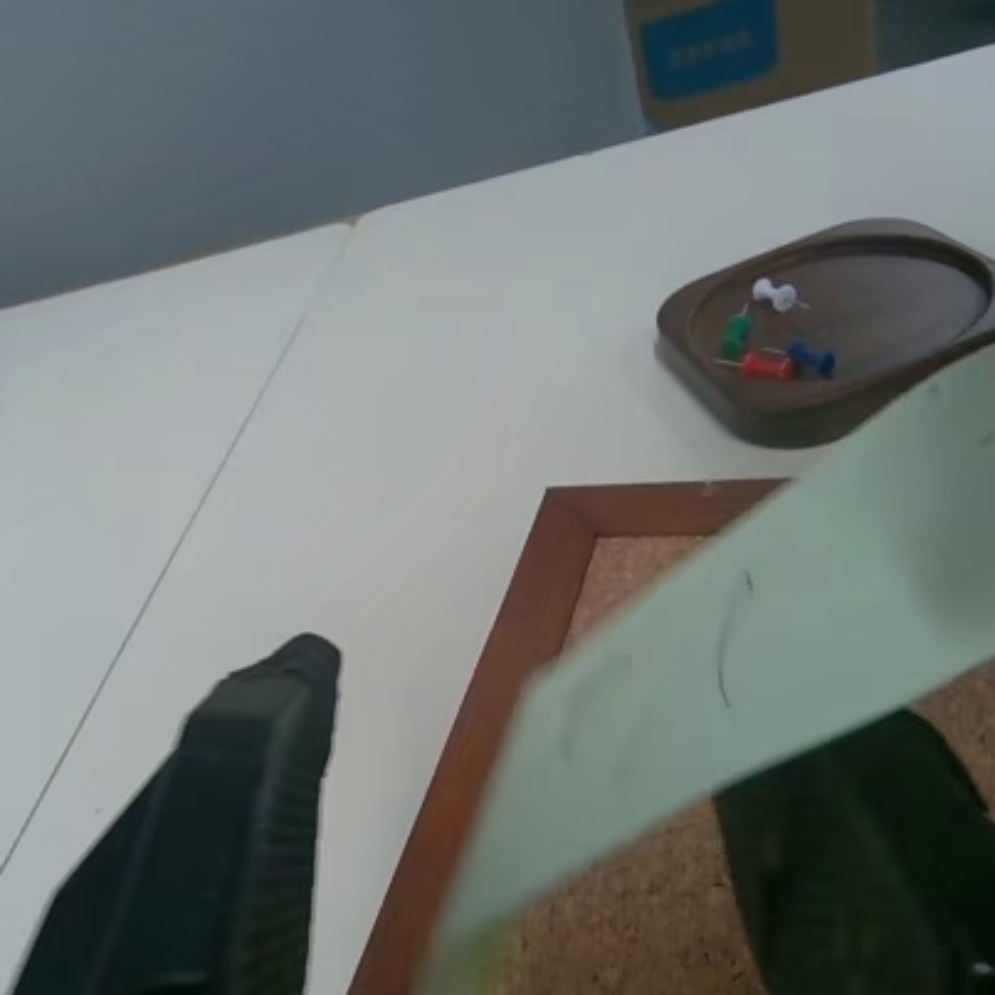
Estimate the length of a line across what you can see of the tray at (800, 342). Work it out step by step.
Actual size ≈ 9.2 cm
Opposite edges: (698, 394), (978, 254)
Size in the image = √((978 − 698)² + (394 − 254)²) = 313 px
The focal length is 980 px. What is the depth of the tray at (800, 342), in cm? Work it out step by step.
Depth = focal length × actual size / size in the image = 980 × 9.2 / 313 = 28.8 cm
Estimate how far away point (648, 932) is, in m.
0.161
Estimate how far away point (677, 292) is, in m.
0.317
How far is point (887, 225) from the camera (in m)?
0.305
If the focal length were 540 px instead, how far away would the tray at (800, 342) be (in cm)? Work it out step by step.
Depth = focal length × actual size / size in the image = 540 × 9.2 / 313 = 15.9 cm
